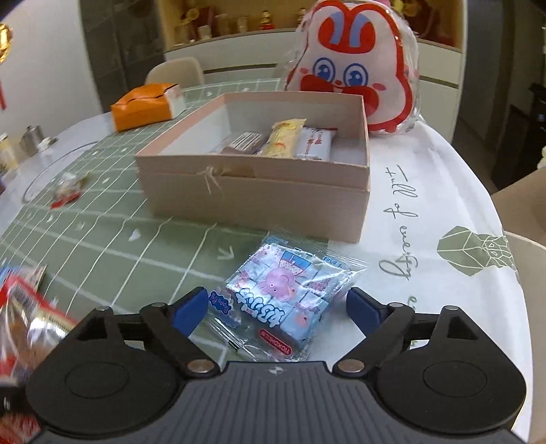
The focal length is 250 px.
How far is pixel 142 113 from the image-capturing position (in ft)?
1.45

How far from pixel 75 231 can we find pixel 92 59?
6.828 ft

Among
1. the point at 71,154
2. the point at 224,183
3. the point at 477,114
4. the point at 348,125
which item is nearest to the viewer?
the point at 224,183

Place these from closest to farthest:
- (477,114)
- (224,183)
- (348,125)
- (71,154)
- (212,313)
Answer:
1. (212,313)
2. (224,183)
3. (348,125)
4. (71,154)
5. (477,114)

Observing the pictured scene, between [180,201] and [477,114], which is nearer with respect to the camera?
[180,201]

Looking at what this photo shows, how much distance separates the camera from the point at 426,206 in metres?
0.21

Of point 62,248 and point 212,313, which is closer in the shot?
point 212,313

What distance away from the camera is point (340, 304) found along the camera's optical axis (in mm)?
135

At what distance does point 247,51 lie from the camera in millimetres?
1093

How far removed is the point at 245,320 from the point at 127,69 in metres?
1.97

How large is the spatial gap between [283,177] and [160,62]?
1666mm

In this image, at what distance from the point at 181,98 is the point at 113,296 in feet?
1.64

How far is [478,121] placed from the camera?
169.6 cm

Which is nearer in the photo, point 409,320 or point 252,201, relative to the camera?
point 409,320

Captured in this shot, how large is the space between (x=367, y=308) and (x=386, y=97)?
0.29 m

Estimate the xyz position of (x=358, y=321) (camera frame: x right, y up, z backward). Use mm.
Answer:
(38, -43, -110)

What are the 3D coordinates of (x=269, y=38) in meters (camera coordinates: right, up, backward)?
(-0.042, 0.983, -1.027)

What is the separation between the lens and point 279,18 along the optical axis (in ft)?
3.56

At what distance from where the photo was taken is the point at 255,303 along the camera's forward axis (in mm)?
124

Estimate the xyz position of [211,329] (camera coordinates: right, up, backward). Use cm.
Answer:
(-3.7, -5.6, -13.2)

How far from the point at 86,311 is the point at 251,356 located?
0.14 meters

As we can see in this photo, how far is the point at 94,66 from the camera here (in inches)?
50.47

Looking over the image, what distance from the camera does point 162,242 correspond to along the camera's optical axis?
200mm
